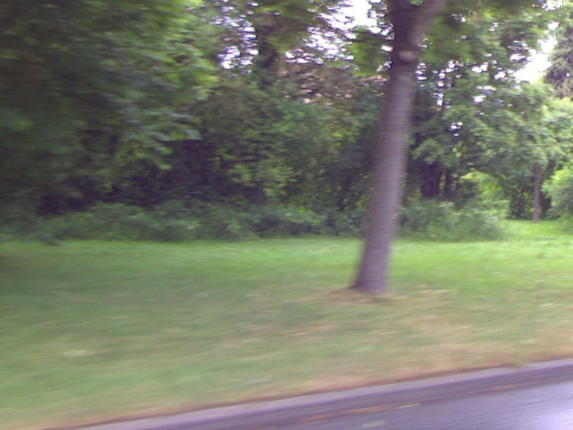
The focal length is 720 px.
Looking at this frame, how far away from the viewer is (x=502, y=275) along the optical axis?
9.29 meters

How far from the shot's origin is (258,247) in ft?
48.5

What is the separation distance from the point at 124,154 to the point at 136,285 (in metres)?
15.4

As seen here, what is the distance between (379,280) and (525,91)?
38.0ft

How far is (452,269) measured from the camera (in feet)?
32.6

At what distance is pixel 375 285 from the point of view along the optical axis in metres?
8.06

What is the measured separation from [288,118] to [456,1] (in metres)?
9.38

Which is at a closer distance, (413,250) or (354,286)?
(354,286)

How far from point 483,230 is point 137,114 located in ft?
35.2

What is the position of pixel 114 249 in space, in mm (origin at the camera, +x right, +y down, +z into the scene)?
(-3138, 603, 14865)

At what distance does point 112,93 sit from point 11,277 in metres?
2.34

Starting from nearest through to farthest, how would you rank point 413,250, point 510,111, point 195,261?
point 195,261 → point 413,250 → point 510,111

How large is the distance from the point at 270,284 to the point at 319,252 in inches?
184

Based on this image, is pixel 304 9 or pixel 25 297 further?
pixel 304 9

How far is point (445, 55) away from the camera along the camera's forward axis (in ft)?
32.1

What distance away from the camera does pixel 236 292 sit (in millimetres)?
8149

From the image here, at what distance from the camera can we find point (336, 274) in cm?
948

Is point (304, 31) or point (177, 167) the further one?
point (177, 167)

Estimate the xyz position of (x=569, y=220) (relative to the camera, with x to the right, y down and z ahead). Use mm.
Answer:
(9955, 242, 24248)

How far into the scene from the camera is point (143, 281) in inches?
371

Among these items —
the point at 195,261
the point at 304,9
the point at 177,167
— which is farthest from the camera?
the point at 177,167

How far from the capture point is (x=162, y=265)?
428 inches

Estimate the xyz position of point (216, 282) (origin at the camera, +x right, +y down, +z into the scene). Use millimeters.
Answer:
(-788, 773, 9167)
